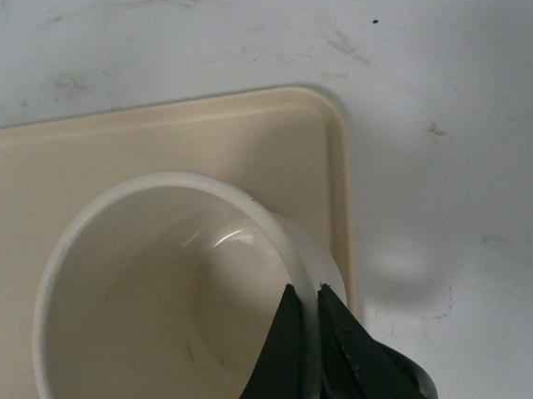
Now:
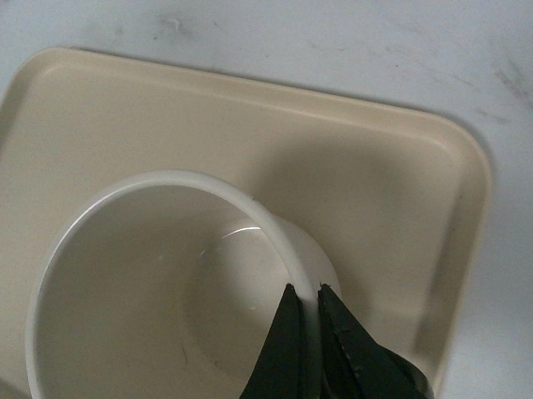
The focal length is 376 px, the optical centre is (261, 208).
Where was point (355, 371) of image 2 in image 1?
on the gripper
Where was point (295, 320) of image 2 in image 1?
on the gripper
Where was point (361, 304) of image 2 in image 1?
hidden
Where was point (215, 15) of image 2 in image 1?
[101, 65]
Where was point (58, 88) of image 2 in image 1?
out of view
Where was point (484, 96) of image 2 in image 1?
[324, 61]
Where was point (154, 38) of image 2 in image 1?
[56, 100]
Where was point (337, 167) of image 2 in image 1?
[233, 153]
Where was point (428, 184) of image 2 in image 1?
[305, 141]
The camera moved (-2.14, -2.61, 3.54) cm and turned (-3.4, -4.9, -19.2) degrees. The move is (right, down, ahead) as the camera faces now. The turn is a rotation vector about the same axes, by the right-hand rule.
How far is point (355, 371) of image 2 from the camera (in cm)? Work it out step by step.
In image 1: it moves with the camera, so can't triangulate
Depth ≈ 6.7 cm
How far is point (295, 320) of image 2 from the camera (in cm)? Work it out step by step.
In image 1: it moves with the camera, so can't triangulate
Depth ≈ 8.3 cm
